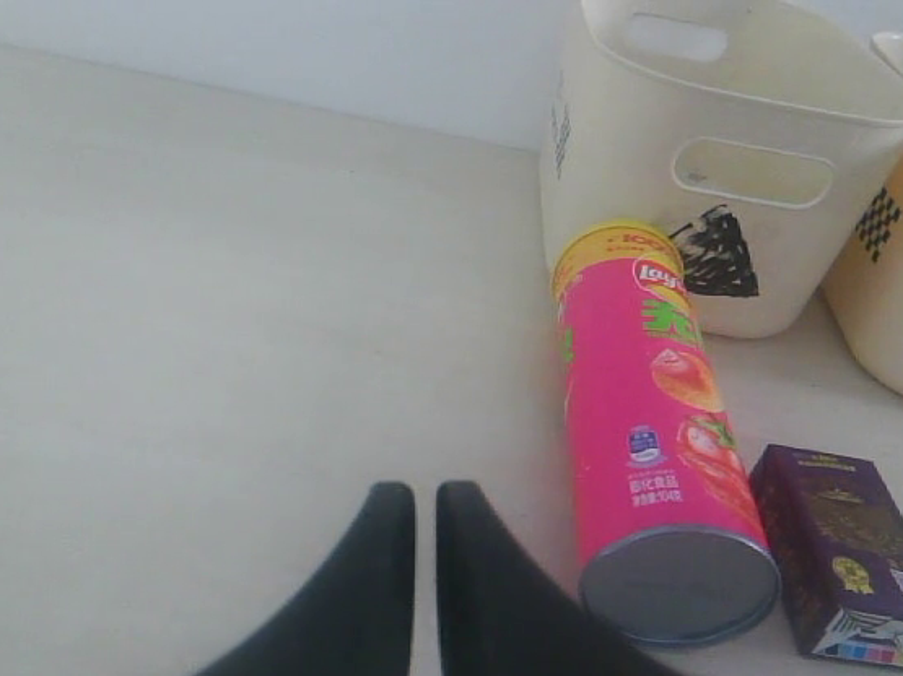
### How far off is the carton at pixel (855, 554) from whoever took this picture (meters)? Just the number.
0.302

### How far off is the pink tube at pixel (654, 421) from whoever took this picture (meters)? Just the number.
0.306

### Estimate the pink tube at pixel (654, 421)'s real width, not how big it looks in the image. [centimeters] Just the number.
6.3

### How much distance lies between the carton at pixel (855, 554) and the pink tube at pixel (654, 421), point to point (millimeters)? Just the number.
88

